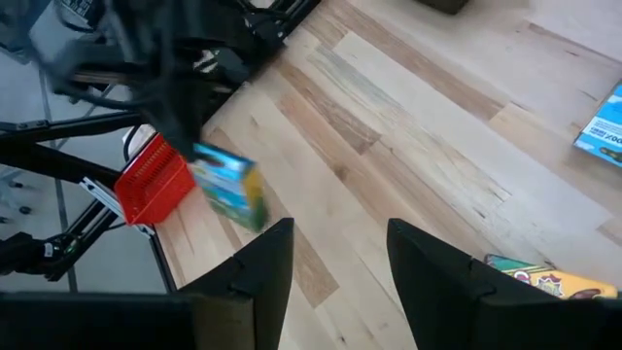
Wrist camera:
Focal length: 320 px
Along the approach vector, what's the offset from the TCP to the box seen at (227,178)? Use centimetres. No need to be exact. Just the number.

18

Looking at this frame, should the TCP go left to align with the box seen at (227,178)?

Yes.

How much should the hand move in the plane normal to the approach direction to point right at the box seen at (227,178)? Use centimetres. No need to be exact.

left: 9 / down: 5

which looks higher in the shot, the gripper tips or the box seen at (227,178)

The box seen at (227,178).

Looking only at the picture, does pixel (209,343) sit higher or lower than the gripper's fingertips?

Lower.

